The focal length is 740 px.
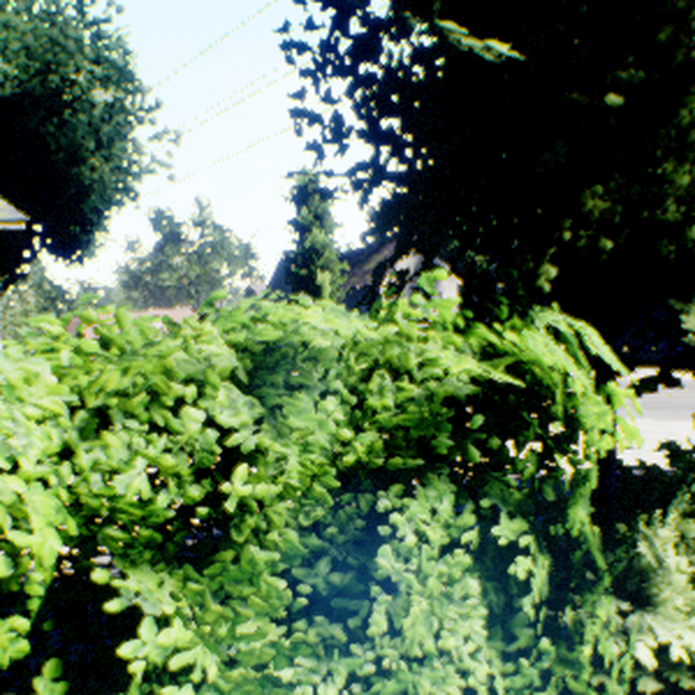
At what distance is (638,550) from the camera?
406 centimetres

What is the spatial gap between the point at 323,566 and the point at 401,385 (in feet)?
2.27

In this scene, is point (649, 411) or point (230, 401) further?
point (649, 411)

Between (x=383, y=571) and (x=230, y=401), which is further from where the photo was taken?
(x=383, y=571)

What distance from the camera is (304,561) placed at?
253 centimetres

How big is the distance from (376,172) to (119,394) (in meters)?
2.31

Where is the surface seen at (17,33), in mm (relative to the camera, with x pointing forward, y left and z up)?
(25278, 10568, 9736)

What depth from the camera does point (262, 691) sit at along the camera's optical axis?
220 centimetres

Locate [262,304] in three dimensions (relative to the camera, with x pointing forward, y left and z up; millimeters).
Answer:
(2437, 276, 121)

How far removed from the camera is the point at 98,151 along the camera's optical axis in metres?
26.6

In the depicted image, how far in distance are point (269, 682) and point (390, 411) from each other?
3.24ft

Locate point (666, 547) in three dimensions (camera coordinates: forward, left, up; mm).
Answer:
(4470, -1953, -1248)

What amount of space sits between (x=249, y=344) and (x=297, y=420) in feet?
1.16

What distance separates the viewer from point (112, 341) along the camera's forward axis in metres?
2.15

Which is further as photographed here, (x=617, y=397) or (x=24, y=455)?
(x=617, y=397)

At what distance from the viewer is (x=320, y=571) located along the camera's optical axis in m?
2.51

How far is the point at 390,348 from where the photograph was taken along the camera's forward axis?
2.73m

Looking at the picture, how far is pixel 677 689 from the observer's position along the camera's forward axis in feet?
13.4

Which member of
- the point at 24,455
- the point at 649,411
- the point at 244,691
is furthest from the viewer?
the point at 649,411

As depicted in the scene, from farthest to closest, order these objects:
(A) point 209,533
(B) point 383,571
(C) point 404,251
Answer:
(C) point 404,251, (A) point 209,533, (B) point 383,571

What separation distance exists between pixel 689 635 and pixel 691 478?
3.65ft

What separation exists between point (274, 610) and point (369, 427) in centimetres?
87

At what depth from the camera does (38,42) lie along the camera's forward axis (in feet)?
80.6
